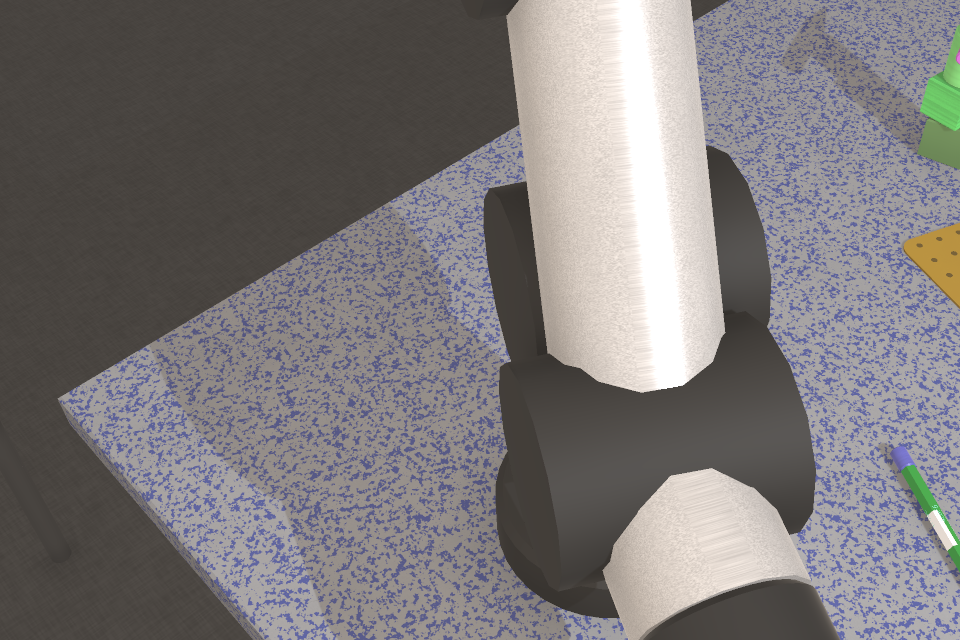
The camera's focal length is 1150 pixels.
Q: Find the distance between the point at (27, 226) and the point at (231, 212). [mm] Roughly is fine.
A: The Euclidean distance from the point at (27, 226) to the point at (231, 212) measures 371 mm.
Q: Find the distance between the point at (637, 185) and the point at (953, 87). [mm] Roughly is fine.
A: The Euclidean distance from the point at (637, 185) to the point at (953, 87) measures 466 mm.
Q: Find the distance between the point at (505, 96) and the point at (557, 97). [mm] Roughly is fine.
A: The Euclidean distance from the point at (505, 96) to the point at (557, 97) measures 1936 mm.
